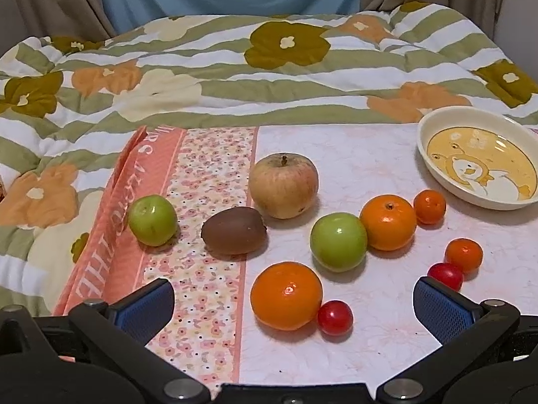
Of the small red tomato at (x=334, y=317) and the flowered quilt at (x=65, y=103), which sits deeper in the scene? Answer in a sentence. That's the flowered quilt.
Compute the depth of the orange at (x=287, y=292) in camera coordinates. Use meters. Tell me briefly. Estimated at 0.296 m.
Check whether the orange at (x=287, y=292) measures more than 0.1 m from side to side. No
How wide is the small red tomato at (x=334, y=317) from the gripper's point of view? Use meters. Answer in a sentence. I'd estimate 0.030 m.
